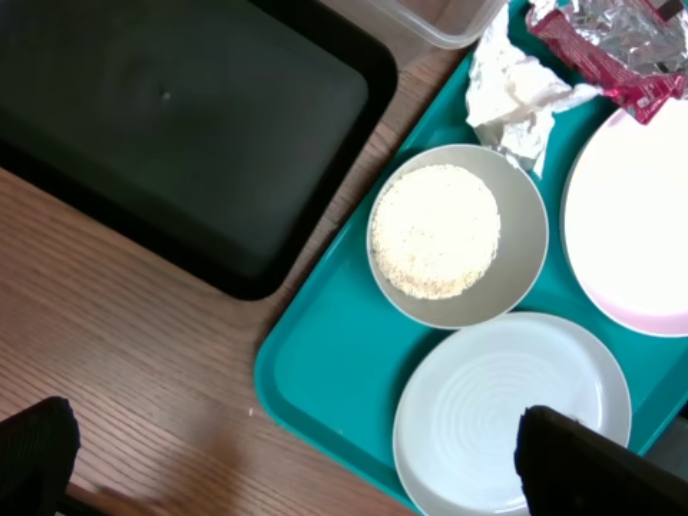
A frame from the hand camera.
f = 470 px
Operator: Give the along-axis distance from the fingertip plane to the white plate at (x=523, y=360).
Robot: 21.7 cm.
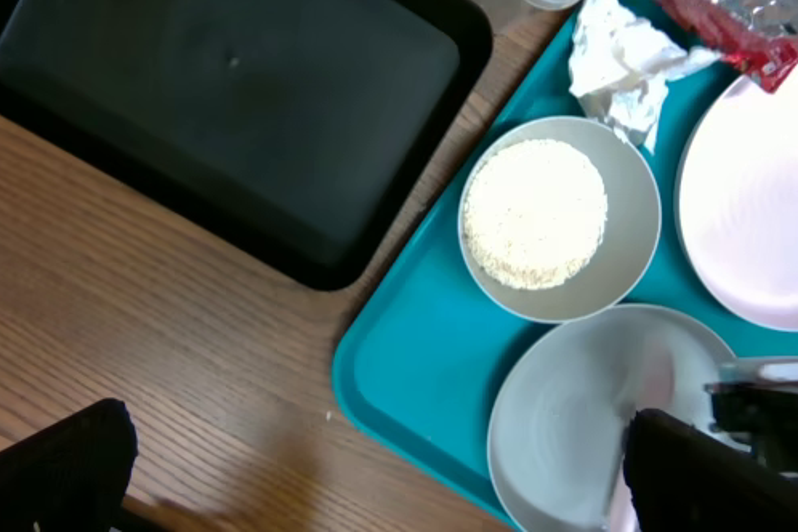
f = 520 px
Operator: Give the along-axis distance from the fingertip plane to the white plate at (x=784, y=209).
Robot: 25.6 cm.
